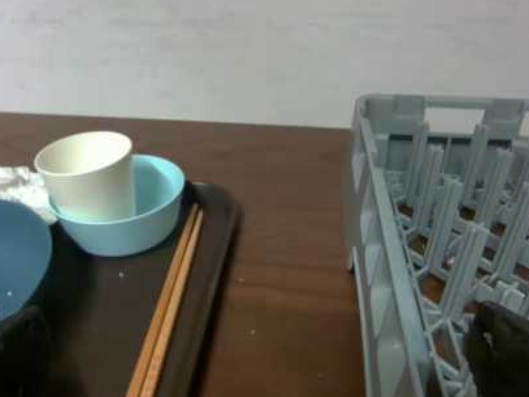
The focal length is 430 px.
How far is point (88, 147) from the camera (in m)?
0.37
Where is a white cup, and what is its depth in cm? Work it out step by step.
Location: (96, 182)
Endpoints: (43, 180), (131, 174)
Apparent size = √((131 - 43)² + (180 - 174)²) = 88 px
True size ≈ 6.6 cm
Depth = focal length × true size / apparent size = 430 × 6.6 / 88 = 32.2 cm
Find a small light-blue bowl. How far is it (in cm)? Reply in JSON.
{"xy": [126, 236], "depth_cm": 35.3}
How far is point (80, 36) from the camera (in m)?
0.60
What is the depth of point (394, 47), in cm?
54.7
